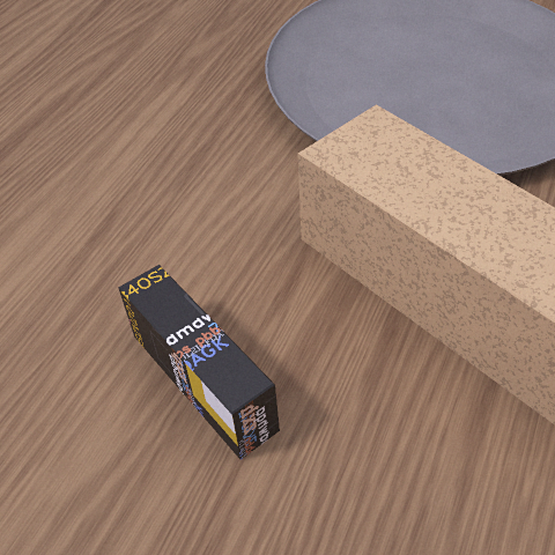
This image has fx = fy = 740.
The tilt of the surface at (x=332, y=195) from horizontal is 90 degrees.
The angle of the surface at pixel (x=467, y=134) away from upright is 90 degrees.
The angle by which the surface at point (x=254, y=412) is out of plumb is 0 degrees.
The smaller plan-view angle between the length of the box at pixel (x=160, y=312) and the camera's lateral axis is 52 degrees.
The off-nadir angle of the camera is 41 degrees.
